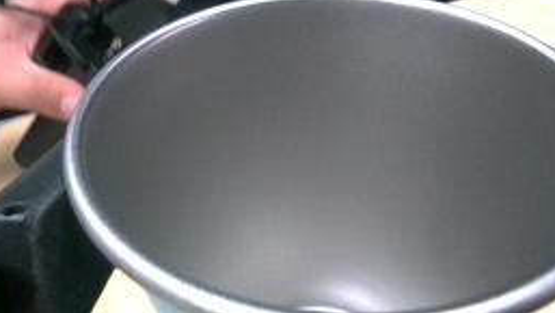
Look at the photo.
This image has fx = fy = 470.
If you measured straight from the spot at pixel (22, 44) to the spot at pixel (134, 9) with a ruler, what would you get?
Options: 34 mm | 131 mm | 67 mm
67 mm
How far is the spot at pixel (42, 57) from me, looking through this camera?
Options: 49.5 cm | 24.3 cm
24.3 cm
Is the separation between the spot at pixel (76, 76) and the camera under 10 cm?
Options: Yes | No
No
